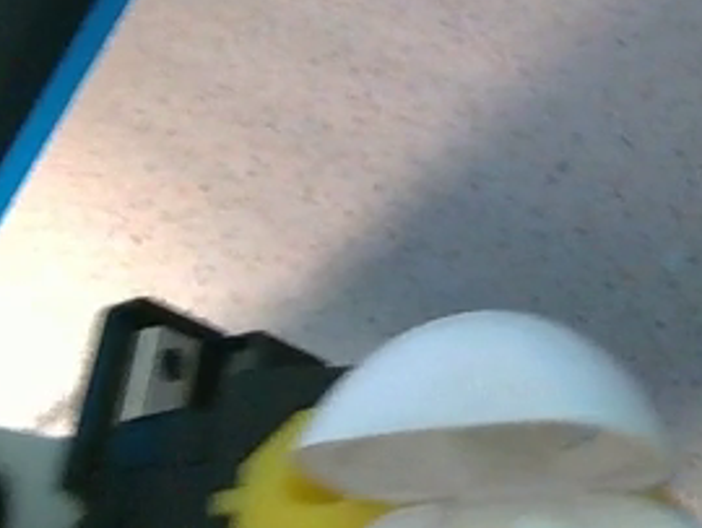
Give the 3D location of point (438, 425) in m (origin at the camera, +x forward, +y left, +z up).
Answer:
(0.106, -0.009, -0.017)

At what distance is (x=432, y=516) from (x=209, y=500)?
0.133 feet

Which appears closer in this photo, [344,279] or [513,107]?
[513,107]

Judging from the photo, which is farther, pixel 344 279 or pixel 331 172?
pixel 331 172

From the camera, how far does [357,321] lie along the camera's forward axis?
429 millimetres

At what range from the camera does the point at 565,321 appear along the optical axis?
14.10 inches

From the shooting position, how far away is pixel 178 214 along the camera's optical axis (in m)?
0.548

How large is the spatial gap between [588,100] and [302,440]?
0.292 m

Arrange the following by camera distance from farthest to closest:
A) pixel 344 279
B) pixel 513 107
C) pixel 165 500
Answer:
pixel 344 279 → pixel 513 107 → pixel 165 500

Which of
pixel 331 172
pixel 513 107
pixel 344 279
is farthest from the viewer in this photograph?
pixel 331 172

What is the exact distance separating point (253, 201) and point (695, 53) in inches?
9.16

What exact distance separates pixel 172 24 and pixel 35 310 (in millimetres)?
189

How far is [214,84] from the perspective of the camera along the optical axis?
57.0 centimetres

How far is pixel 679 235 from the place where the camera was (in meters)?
0.338

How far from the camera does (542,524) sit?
0.356ft

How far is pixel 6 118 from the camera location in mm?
737

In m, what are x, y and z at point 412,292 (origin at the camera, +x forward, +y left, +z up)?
(0.413, -0.025, -0.011)

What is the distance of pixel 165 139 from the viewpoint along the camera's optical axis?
58.4cm

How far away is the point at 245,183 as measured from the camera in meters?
0.516

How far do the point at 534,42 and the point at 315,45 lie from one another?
5.54 inches

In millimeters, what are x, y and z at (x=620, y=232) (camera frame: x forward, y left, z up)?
(355, -96, 11)

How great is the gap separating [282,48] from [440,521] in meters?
0.444
